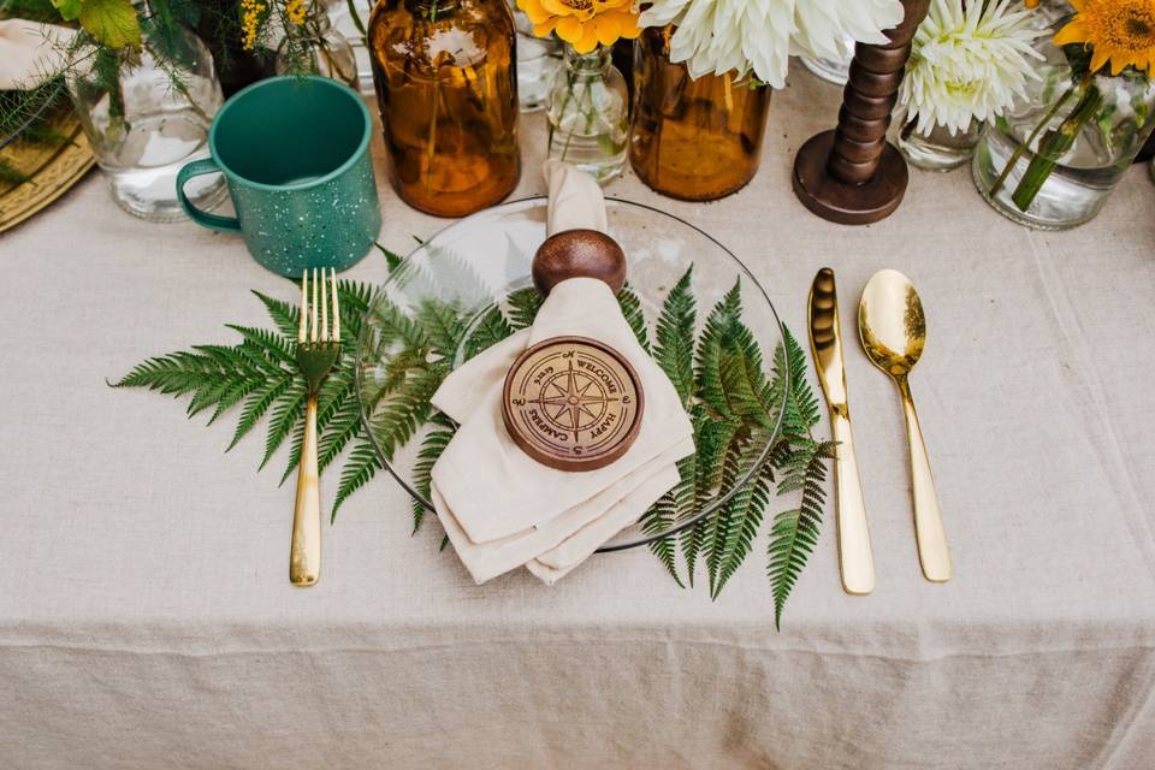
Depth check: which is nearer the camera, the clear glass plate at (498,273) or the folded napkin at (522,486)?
The folded napkin is nearer.
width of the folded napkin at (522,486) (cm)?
roughly 14.8 cm
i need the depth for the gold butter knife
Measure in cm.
Approximately 84.9 cm.
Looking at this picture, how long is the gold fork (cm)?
Best guess, 19.5 cm.
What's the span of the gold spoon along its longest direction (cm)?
Around 20.8 cm long.
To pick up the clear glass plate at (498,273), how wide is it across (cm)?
The clear glass plate at (498,273): about 27.5 cm.
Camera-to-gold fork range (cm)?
Close to 86.1 cm.
